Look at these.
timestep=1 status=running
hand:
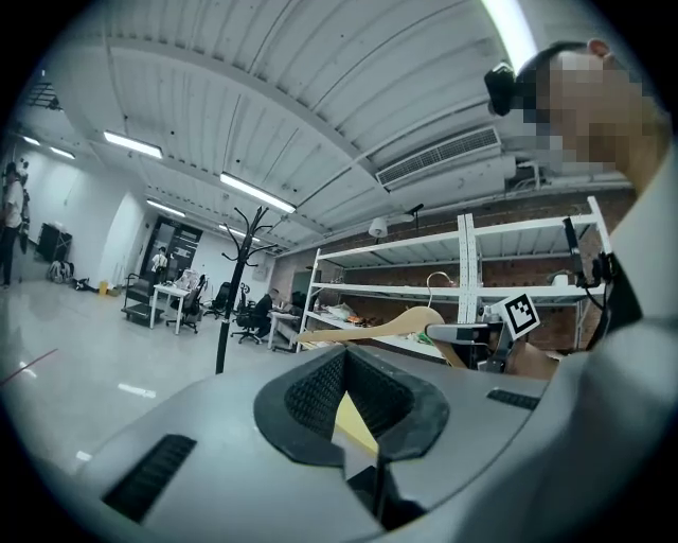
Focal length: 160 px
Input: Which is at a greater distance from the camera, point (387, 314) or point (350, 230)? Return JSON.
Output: {"result": "point (350, 230)"}
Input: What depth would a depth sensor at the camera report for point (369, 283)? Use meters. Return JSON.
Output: {"result_m": 2.39}
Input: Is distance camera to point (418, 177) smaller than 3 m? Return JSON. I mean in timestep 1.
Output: {"result": true}
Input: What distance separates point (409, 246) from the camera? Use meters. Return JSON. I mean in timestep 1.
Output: {"result_m": 1.45}
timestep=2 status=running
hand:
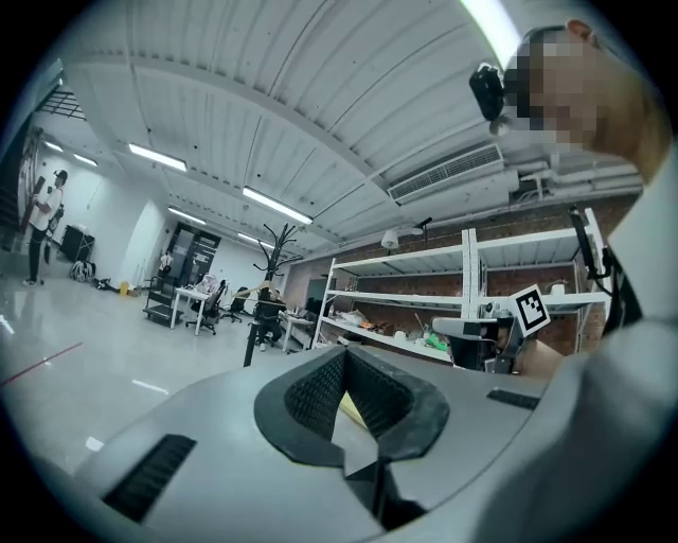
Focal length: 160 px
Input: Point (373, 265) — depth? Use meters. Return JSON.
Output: {"result_m": 2.12}
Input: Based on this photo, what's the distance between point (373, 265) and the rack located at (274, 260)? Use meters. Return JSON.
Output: {"result_m": 1.36}
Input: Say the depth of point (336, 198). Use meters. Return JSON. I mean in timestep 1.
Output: {"result_m": 2.55}
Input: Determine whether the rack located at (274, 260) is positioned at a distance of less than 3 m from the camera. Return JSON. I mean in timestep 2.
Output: {"result": true}
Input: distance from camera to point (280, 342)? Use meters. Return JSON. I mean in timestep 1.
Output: {"result_m": 3.55}
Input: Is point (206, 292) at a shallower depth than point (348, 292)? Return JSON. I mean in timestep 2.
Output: {"result": false}
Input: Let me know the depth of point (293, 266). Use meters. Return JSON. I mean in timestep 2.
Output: {"result_m": 6.22}
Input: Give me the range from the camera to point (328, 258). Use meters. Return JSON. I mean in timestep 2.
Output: {"result_m": 4.29}
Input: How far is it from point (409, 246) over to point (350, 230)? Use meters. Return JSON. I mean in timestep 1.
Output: {"result_m": 1.78}
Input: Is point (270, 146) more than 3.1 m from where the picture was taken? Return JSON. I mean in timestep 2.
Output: {"result": false}
